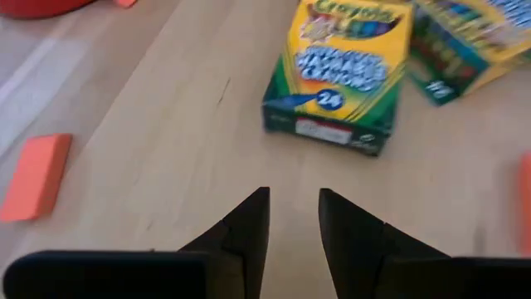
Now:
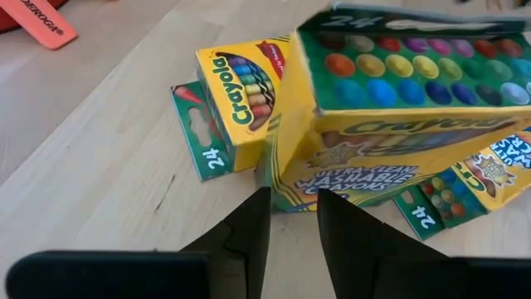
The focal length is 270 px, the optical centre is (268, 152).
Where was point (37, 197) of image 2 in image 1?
[138, 105]
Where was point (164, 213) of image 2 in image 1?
[224, 107]
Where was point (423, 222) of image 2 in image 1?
[436, 93]
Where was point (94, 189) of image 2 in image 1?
[173, 97]
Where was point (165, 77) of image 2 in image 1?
[209, 16]
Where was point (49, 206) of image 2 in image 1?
[147, 110]
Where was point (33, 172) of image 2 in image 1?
[132, 91]
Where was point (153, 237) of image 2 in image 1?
[219, 122]
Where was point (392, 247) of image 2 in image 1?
on the gripper
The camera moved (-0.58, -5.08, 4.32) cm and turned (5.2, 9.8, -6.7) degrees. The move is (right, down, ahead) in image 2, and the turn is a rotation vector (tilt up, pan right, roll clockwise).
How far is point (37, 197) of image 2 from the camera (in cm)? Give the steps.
Same point in image 1: (138, 105)
Lens distortion: small
With the camera's turn undone = (138, 105) rotated by (-5.2, -9.8, 6.7) degrees = (84, 107)
Disparity in y = 107 - 197 = -90 px
Pixels from centre = 107 - 152 = -45 px
Depth = (focal length · move down - pixels from centre · move ahead) / disparity = (270 · (-5.08) - (-45) · 4.32) / (-90) = (-1371.6 - (-194.4)) / (-90) = -1177.2 / (-90) = 13.1 cm
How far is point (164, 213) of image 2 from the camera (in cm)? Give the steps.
Same point in image 1: (224, 107)
Lens distortion: small
With the camera's turn undone = (224, 107) rotated by (-5.2, -9.8, 6.7) degrees = (180, 123)
Disparity in y = 123 - 213 = -90 px
Pixels from centre = 123 - 152 = -29 px
Depth = (focal length · move down - pixels from centre · move ahead) / disparity = (270 · (-5.08) - (-29) · 4.32) / (-90) = (-1371.6 - (-125.28)) / (-90) = -1246.32 / (-90) = 13.8 cm
